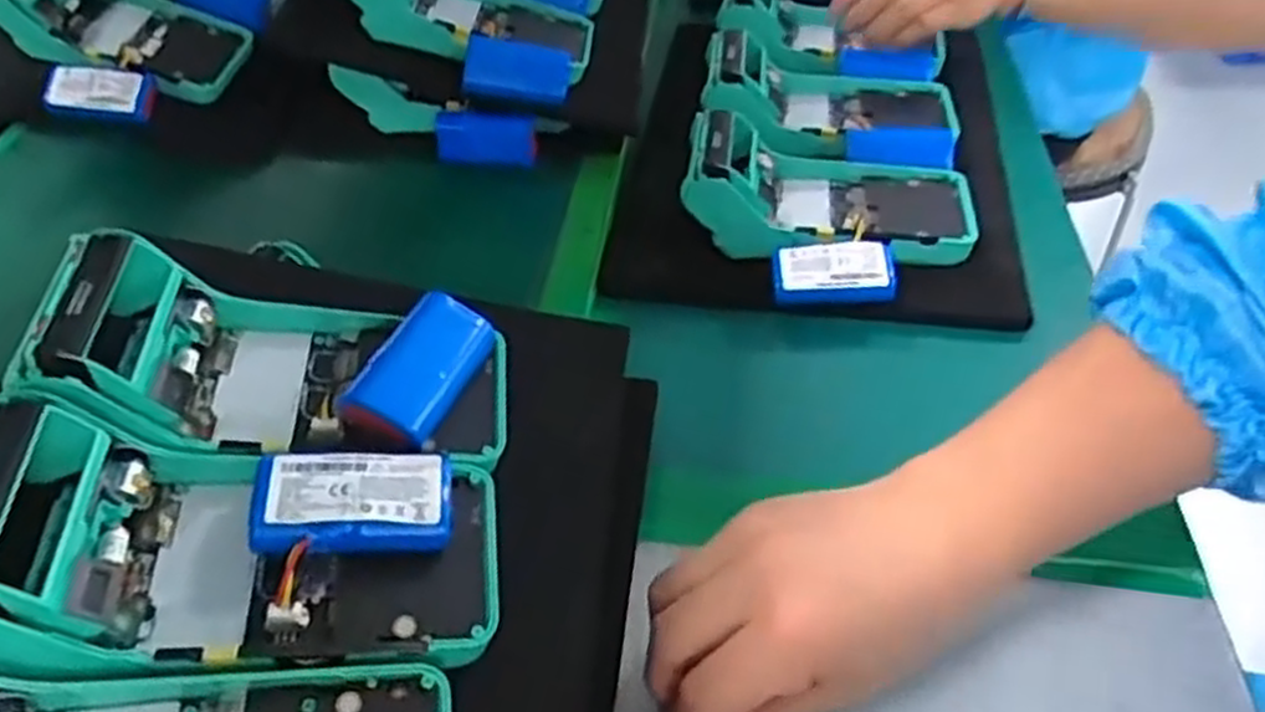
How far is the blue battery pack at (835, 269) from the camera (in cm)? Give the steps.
Edge pixels: (772, 278), (896, 270)
Actual span ~ 7.1 cm
Span in pixels = sqrt((896 - 772)**2 + (278 - 270)**2) = 124 px
Focal length ~ 900 px
Depth = focal length * actual span / span in pixels = 900 * 7.1 / 124 = 51.5 cm
